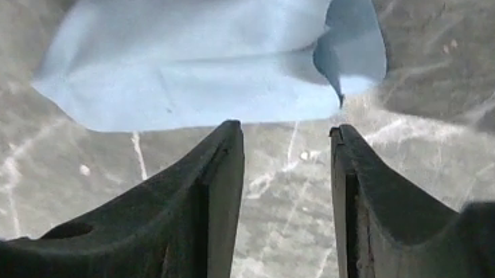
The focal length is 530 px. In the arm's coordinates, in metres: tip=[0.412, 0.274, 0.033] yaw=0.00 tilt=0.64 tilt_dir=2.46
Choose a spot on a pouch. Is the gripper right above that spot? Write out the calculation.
Pouch: at (203, 55)
Spot straight below the gripper: (324, 101)
Offset right in the image ≈ -0.040 m
Offset up in the image ≈ 0.010 m
Image right, in the arm's axes = (cos(yaw), sin(yaw)) = (cos(0.00), sin(0.00)) = (1.000, 0.000)
Image up, in the arm's axes = (-sin(yaw), cos(yaw)) = (0.000, 1.000)
Move = offset right × image right + offset up × image up = -0.040 × (1.000, 0.000) + 0.010 × (0.000, 1.000) = (-0.040, 0.010) m
Goal = tip + move = (0.412, 0.274) + (-0.040, 0.010) = (0.372, 0.284) m
Distance to move = √((-0.040)² + 0.010²) = 0.041 m
Lined up (within 0.02 m)? 0.041 ≥ 0.02, so no
